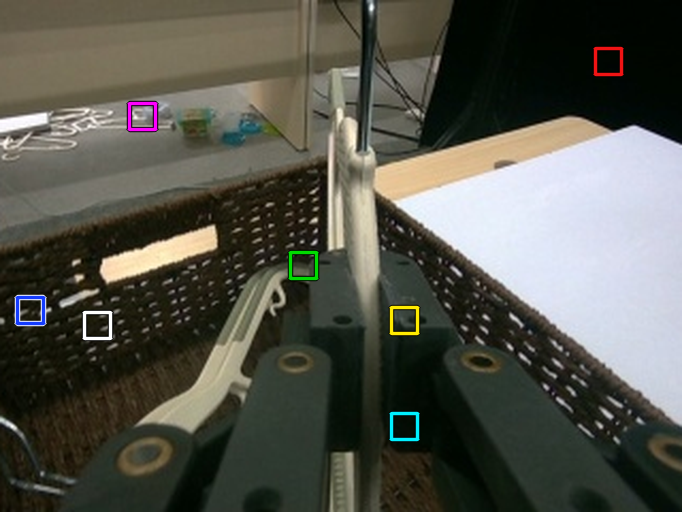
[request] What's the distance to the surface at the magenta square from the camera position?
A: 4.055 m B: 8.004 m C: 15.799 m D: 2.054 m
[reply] D: 2.054 m
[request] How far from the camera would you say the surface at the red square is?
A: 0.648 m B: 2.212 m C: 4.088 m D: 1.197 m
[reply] D: 1.197 m
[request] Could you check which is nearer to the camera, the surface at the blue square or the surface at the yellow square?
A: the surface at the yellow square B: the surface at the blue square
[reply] A: the surface at the yellow square
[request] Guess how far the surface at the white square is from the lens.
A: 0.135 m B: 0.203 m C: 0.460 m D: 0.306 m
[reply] D: 0.306 m
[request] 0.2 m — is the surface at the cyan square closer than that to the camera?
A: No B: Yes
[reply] B: Yes
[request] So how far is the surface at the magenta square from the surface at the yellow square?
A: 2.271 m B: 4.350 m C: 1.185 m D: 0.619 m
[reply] A: 2.271 m
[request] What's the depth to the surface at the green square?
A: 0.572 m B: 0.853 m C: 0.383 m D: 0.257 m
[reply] C: 0.383 m
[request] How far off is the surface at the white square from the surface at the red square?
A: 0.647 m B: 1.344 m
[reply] B: 1.344 m
